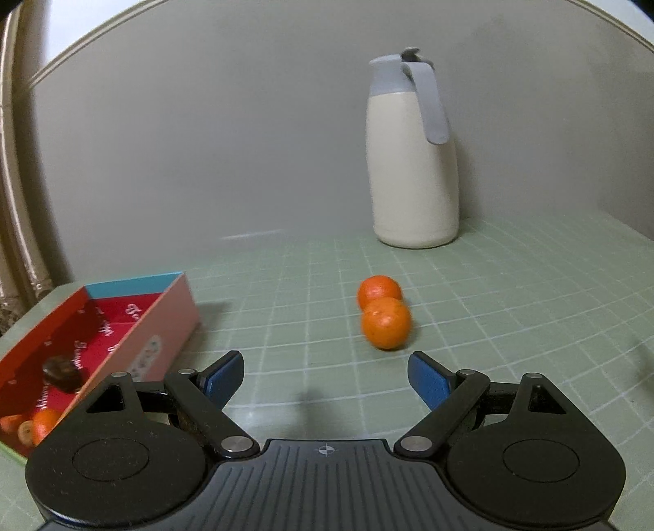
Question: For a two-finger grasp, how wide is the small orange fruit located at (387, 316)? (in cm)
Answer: 4

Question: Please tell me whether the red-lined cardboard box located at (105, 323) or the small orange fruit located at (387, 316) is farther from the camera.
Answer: red-lined cardboard box

